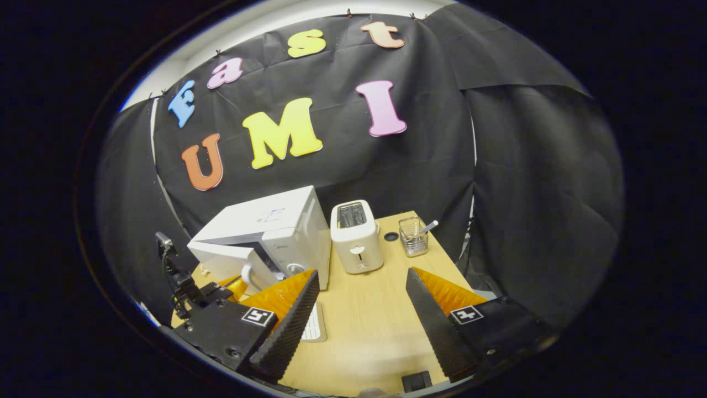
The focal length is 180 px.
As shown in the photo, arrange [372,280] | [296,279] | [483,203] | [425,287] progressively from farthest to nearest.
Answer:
[483,203] → [372,280] → [296,279] → [425,287]

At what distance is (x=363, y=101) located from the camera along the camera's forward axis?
0.684m

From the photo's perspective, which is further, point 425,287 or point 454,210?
point 454,210

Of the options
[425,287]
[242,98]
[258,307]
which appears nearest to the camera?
[258,307]

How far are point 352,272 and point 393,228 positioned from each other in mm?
289

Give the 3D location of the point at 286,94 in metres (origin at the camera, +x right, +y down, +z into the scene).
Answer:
(-0.345, -0.603, 0.660)

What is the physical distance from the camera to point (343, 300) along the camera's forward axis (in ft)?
1.389

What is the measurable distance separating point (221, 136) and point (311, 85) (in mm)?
545

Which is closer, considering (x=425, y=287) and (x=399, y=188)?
(x=425, y=287)

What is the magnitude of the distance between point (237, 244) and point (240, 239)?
0.081 feet

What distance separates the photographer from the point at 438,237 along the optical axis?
3.211 ft

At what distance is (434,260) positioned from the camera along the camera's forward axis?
480 mm

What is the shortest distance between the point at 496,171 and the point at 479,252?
1.959 ft

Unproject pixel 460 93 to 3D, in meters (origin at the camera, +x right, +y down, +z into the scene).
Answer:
(0.535, -0.642, 0.621)

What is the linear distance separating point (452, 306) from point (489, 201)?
900 mm

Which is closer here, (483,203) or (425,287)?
(425,287)

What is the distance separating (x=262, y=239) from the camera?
0.353m

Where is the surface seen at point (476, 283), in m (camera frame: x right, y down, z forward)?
(0.800, 0.606, 0.865)

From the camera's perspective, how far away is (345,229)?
47.3 cm

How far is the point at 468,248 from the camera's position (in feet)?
3.272

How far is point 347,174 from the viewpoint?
81.0cm

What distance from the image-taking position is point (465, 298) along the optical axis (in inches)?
3.17

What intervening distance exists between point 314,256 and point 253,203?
0.348 meters
